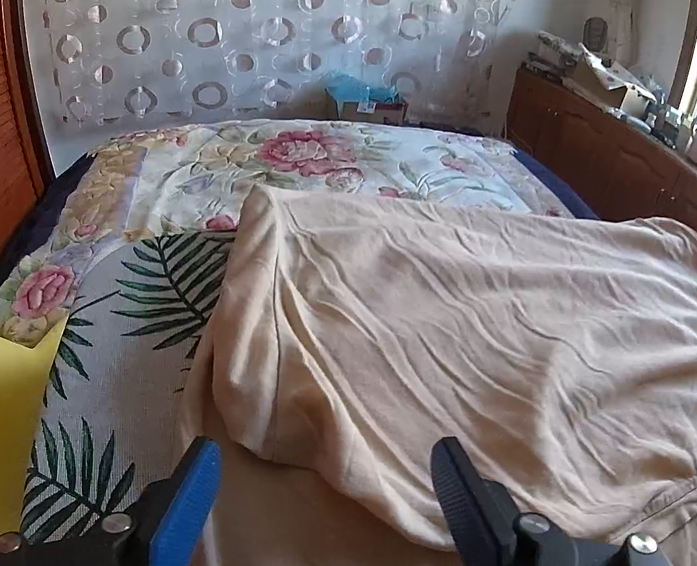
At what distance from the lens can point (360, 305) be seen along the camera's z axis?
19.1cm

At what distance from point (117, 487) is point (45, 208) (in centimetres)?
84.7

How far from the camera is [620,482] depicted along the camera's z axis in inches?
5.48

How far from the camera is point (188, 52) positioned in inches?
57.39

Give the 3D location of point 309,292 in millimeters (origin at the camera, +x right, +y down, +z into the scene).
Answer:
(-19, 4, 195)

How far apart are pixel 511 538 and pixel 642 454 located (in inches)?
5.90

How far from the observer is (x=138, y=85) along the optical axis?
58.30 inches

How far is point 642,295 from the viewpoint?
0.25 meters

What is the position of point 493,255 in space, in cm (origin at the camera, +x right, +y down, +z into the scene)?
(9.3, -2.0, 24.7)

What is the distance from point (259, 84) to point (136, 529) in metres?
1.89

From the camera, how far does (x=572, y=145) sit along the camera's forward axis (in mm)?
1568

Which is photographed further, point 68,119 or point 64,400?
point 68,119

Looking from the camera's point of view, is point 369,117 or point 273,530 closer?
point 273,530

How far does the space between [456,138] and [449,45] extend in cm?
79.0

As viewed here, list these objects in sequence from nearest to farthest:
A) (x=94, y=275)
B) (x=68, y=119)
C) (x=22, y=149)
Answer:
1. (x=94, y=275)
2. (x=22, y=149)
3. (x=68, y=119)

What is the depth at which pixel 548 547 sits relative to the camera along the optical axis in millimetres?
59

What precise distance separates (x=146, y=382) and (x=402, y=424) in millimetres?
112

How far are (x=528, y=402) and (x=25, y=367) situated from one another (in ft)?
1.30

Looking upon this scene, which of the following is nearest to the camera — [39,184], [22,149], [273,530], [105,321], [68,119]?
[273,530]

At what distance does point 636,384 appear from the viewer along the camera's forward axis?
0.610ft

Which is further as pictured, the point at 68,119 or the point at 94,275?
the point at 68,119

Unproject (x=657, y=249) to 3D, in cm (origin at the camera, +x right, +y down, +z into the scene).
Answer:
(29.6, -4.5, 30.0)

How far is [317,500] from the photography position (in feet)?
0.41
